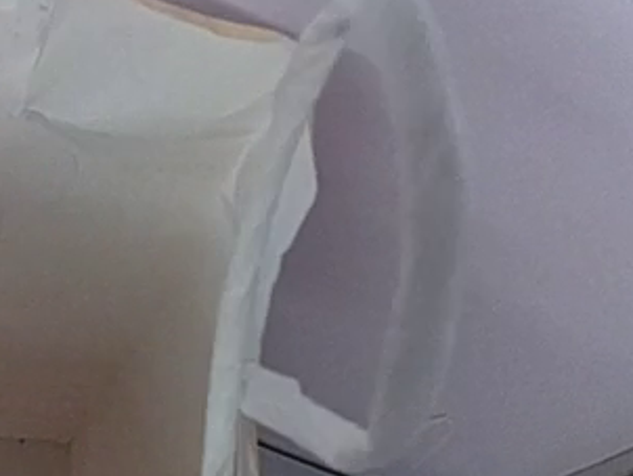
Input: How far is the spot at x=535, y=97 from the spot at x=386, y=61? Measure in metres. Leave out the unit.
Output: 0.044
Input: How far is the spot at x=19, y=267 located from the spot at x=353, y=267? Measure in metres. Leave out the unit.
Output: 0.128
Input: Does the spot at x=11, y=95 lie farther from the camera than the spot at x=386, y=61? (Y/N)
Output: N.
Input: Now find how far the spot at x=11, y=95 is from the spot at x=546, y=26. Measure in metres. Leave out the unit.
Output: 0.135
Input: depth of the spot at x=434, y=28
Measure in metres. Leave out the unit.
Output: 0.191
